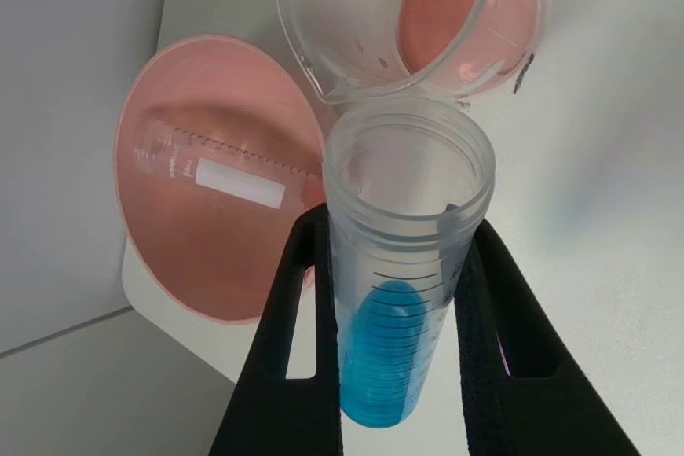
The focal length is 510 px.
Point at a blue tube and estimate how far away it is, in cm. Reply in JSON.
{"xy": [402, 274], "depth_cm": 10.5}
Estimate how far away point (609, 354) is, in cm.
26.0
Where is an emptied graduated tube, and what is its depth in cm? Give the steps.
Position in the image: (220, 171)
Opposite edges: (139, 141), (309, 199)
Size in pixels = √((309 - 139)² + (199 - 141)²) = 180 px
Physical size ≈ 10.2 cm
Distance = focal length · physical size / size in pixels = 510 · 10.2 / 180 = 28.9 cm
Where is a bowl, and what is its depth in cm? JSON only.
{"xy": [190, 274], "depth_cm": 30.5}
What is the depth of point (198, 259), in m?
0.314
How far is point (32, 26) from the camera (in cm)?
28.5
